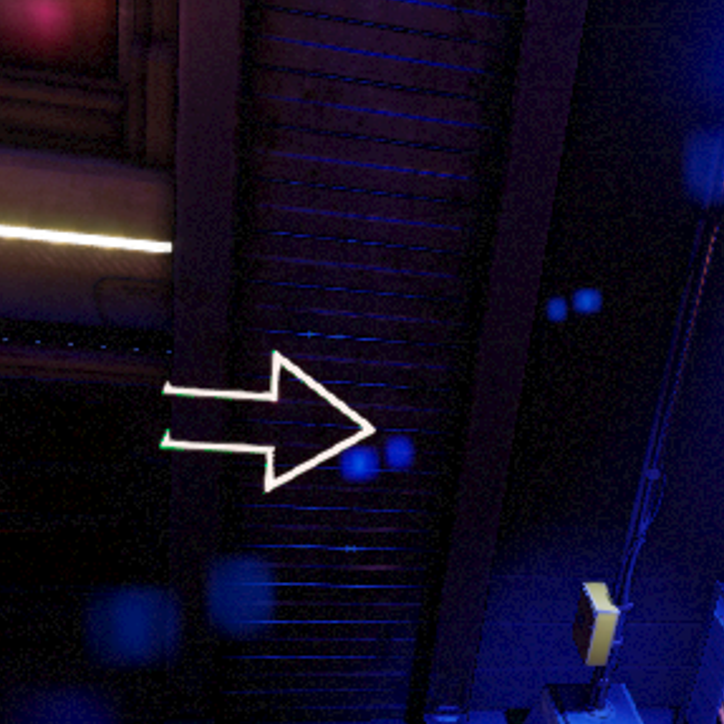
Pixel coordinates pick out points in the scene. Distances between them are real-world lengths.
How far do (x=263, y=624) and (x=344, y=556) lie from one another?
2.95ft

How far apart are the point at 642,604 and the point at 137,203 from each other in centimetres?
548

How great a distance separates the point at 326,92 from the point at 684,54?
259 centimetres

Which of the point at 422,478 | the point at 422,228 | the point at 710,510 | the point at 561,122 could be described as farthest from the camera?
the point at 710,510

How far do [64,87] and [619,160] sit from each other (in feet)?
14.0

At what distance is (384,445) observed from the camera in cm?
634

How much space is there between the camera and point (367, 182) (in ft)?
18.6

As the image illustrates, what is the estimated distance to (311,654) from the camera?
22.9 ft

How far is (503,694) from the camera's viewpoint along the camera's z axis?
7471 mm

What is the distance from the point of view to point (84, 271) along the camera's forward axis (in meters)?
6.01

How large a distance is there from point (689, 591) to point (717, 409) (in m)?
1.85

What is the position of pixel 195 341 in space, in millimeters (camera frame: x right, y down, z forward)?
(-1093, -133, 5799)

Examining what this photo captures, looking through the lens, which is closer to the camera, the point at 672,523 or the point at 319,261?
the point at 319,261

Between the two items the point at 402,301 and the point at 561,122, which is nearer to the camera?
the point at 561,122

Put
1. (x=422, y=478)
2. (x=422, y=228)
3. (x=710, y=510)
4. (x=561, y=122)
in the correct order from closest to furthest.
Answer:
(x=561, y=122) → (x=422, y=228) → (x=422, y=478) → (x=710, y=510)

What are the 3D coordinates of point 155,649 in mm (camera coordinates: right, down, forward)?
(-1853, 2682, 7882)

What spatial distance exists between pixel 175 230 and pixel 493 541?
334cm

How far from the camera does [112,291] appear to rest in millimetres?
6099

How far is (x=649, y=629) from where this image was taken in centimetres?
729

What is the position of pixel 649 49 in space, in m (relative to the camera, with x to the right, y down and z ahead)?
(2.08, -2.25, 5.57)

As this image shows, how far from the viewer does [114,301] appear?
20.2 ft

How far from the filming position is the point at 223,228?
5.54m

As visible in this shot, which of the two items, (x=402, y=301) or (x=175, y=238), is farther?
(x=402, y=301)
